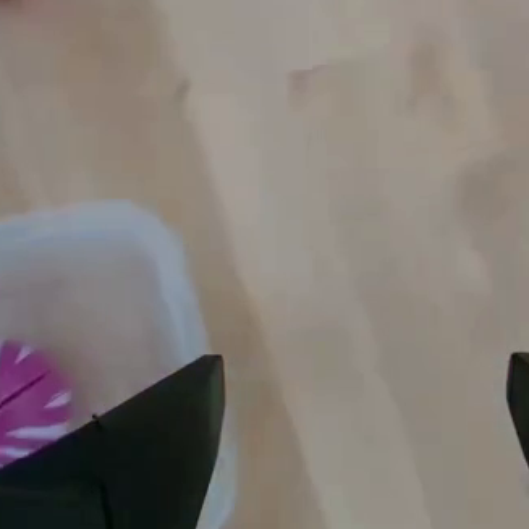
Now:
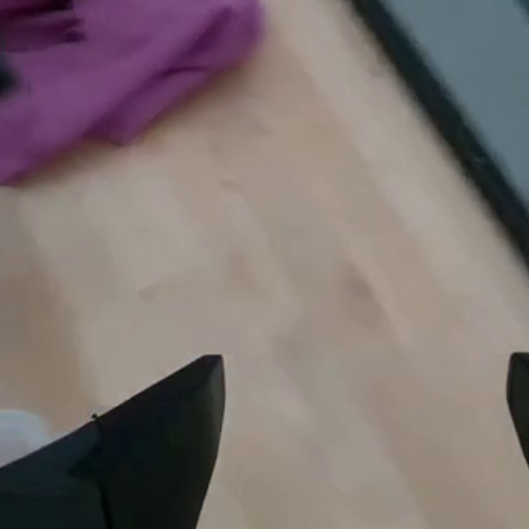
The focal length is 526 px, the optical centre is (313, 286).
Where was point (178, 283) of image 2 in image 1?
[342, 72]
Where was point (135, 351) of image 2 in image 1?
[275, 157]
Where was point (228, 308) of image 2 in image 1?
[405, 119]
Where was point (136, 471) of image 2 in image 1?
on the gripper
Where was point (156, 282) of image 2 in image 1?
[311, 64]
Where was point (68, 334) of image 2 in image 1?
[187, 116]
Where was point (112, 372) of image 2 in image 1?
[243, 181]
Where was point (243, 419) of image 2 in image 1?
[407, 273]
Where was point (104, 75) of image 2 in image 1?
out of view
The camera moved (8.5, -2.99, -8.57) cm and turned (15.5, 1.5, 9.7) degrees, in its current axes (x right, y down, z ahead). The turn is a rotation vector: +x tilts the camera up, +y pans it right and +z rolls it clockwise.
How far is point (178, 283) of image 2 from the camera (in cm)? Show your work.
In image 1: (342, 72)
Lens distortion: small
With the camera's turn undone = (342, 72) rotated by (-15.5, -1.5, -9.7) degrees = (304, 224)
Parallax in x = 304 − 178 = 126 px
Pixels from centre = 304 − 313 = -9 px
Depth = (focal length × move right − pixels from centre × move ahead) ÷ parallax = (526 × 8.5 − (-9) × (-8.57)) ÷ 126 = (4471 − 77.13) ÷ 126 = 4393.87 ÷ 126 = 34.9 cm
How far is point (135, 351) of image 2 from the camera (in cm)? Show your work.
In image 1: (275, 157)
Lens distortion: small
With the camera's turn undone = (275, 157) rotated by (-15.5, -1.5, -9.7) degrees = (253, 310)
Parallax in x = 253 − 135 = 118 px
Pixels from centre = 253 − 313 = -60 px
Depth = (focal length × move right − pixels from centre × move ahead) ÷ parallax = (526 × 8.5 − (-60) × (-8.57)) ÷ 118 = (4471 − 514.2) ÷ 118 = 3956.8 ÷ 118 = 33.5 cm
